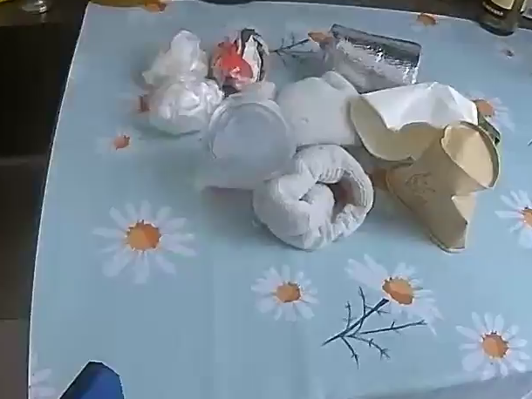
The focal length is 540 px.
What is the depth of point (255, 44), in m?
0.432
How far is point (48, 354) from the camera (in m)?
0.276
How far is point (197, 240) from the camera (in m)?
0.350
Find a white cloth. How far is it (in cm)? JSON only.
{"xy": [317, 201], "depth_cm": 33.9}
